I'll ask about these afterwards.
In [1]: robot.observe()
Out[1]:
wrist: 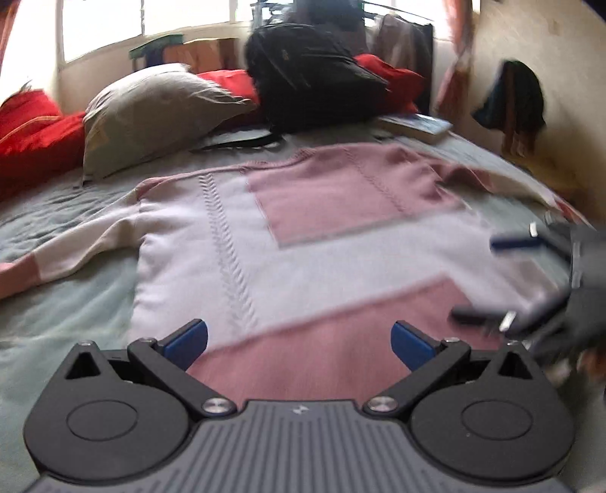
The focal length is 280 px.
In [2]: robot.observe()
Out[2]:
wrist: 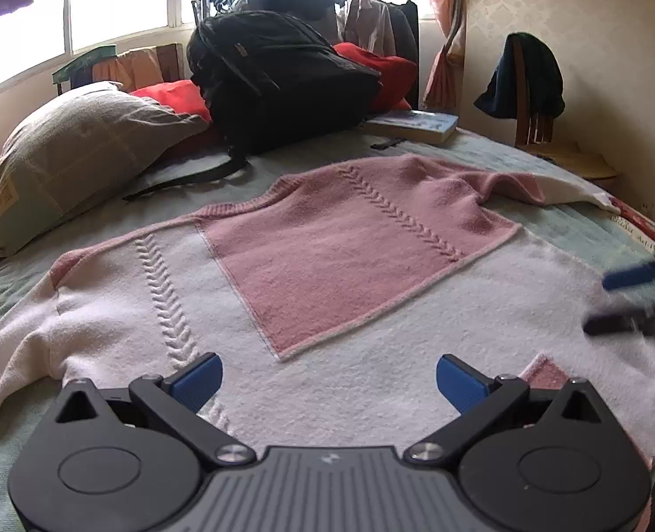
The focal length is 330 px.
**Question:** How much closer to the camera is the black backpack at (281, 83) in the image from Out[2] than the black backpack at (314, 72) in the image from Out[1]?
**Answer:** 82 mm.

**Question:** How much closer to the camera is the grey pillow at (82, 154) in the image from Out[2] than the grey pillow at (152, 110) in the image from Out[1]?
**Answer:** 126 mm.

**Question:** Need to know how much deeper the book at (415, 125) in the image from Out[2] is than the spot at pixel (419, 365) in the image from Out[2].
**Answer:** 500 mm.

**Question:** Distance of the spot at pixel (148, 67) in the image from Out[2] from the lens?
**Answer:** 1260 mm.

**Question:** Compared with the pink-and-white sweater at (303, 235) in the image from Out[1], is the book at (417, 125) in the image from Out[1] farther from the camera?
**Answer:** Yes.

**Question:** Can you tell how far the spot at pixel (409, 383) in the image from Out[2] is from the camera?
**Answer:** 172 mm.

